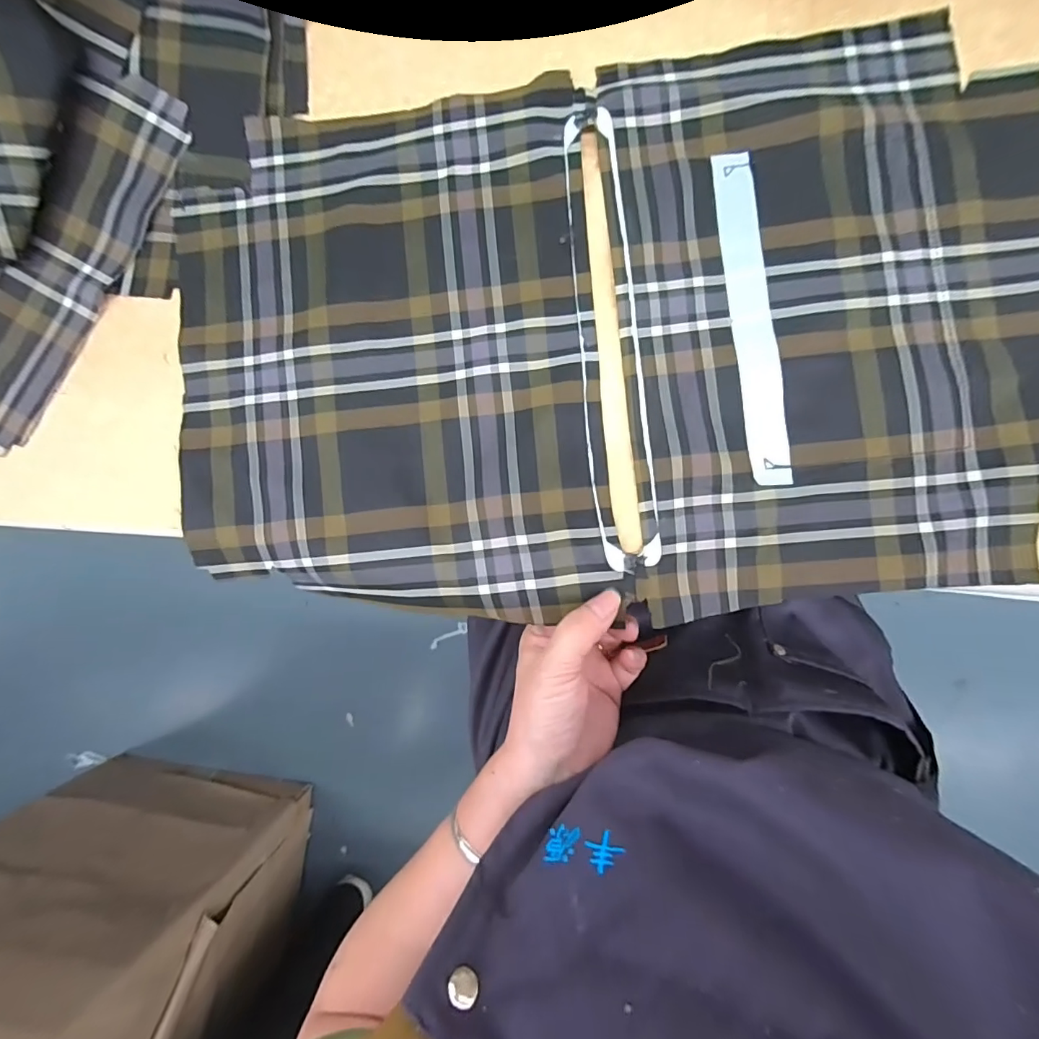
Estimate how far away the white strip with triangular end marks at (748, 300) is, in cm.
29.2
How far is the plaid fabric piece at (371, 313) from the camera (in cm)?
30.7
